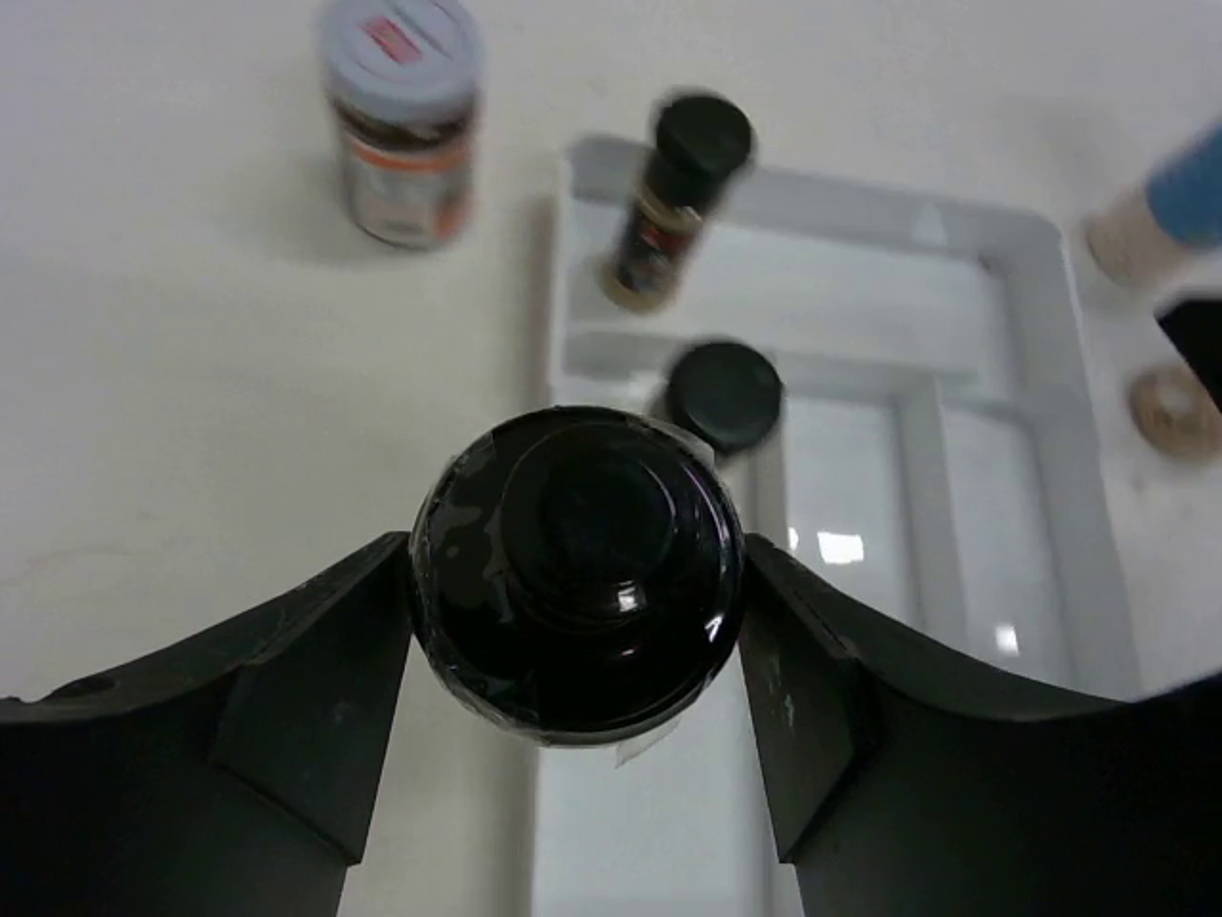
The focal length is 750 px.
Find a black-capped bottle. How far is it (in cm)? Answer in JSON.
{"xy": [577, 574], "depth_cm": 10.9}
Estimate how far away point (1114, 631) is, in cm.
33.5
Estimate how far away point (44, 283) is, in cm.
31.8
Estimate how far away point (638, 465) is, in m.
0.12
